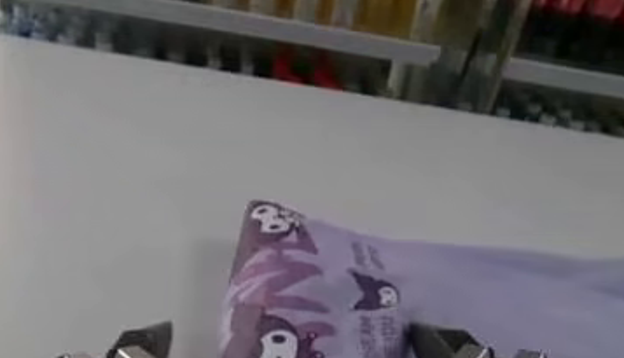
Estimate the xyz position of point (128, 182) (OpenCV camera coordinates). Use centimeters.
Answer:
(-11.2, 0.2, 34.1)

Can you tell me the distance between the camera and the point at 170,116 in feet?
1.41

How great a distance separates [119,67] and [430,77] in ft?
2.52

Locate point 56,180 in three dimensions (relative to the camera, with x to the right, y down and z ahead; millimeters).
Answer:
(-150, 1, 326)

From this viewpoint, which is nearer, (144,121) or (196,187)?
(196,187)

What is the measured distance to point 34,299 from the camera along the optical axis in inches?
9.62

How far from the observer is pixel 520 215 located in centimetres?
41.6

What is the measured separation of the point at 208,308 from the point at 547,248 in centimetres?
23.1

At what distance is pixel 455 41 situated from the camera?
1042 mm

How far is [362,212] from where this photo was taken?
0.37 metres

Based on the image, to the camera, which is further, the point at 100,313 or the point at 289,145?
the point at 289,145

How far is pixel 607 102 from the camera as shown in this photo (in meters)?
1.46

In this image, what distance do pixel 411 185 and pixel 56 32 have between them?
96.0 cm

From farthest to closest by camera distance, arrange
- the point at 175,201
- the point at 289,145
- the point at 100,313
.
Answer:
the point at 289,145, the point at 175,201, the point at 100,313

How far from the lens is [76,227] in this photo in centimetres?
29.4

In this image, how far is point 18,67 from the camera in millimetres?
446

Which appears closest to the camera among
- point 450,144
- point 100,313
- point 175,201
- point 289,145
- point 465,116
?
point 100,313

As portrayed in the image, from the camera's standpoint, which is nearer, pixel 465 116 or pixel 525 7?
pixel 465 116

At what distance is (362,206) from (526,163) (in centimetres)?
19.1

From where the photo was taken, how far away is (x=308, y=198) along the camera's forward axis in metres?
0.37

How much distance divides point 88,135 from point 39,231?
0.11 m

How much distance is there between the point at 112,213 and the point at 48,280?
63 millimetres

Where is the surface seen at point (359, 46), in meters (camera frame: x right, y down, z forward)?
(0.082, -0.239, 1.060)
